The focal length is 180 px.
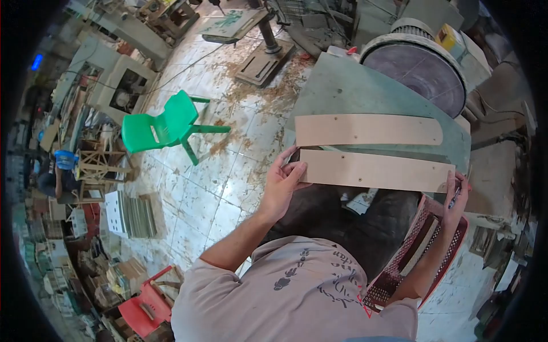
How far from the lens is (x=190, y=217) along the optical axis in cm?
110.8

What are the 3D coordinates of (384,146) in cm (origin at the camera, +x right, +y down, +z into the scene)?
(23.5, -6.2, 32.2)

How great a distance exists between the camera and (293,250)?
0.375m

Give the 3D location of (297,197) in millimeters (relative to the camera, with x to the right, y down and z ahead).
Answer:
(63, 61, 484)

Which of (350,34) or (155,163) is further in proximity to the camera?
(155,163)

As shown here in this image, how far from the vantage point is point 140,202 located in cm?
110.8

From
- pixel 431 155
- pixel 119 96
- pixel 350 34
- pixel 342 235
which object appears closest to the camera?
pixel 431 155

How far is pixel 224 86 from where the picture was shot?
1.126 metres

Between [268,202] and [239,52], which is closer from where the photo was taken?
[268,202]

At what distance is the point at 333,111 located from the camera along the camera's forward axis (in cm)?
34.8

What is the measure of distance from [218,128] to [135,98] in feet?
4.088

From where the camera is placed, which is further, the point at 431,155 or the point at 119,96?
the point at 119,96

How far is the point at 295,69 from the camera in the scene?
1009 mm

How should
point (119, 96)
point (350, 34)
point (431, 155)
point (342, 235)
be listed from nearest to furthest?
point (431, 155) → point (342, 235) → point (350, 34) → point (119, 96)

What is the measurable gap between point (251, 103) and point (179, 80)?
32.79 inches

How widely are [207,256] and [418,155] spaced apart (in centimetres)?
52.0

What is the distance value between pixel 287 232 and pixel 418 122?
43.1cm

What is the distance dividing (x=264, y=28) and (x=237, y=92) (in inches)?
18.98

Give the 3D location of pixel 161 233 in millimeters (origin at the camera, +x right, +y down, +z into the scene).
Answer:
(-939, 483, 1176)

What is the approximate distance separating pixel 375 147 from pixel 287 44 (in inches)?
43.92

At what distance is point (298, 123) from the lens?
35.5cm

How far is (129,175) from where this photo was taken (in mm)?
1311

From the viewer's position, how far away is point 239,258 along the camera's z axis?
0.340m
